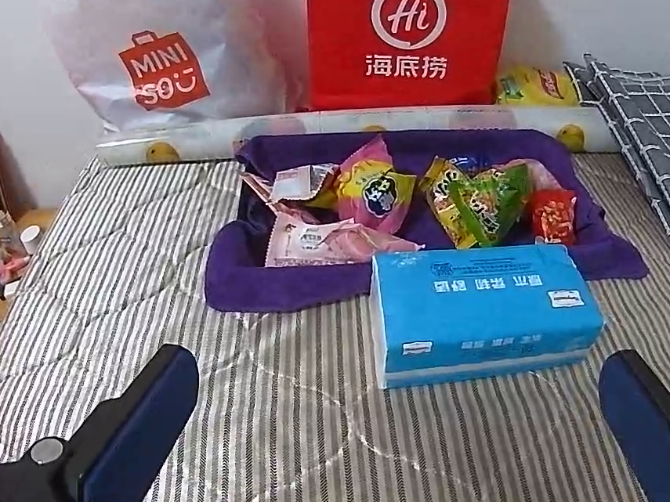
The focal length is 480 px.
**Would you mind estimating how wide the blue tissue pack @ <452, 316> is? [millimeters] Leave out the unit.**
92

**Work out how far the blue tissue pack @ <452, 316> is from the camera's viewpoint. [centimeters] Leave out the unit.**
30.8

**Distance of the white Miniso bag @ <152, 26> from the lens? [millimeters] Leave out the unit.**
430

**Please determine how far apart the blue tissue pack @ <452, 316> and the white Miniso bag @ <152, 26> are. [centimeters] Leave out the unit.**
41.4

